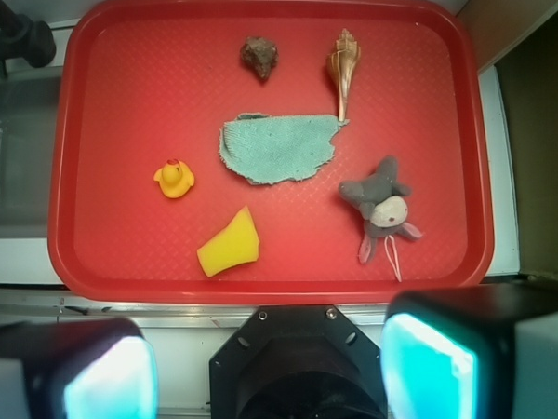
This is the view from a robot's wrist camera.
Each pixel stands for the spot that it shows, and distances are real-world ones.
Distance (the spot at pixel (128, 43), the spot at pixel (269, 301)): 0.304m
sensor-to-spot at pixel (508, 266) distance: 0.312m
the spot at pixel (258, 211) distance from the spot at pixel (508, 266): 0.269m
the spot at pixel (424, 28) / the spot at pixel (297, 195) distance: 0.234m
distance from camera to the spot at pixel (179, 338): 0.290m
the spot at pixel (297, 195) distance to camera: 0.304m
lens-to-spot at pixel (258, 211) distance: 0.301m
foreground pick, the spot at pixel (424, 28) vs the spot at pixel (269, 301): the spot at pixel (269, 301)
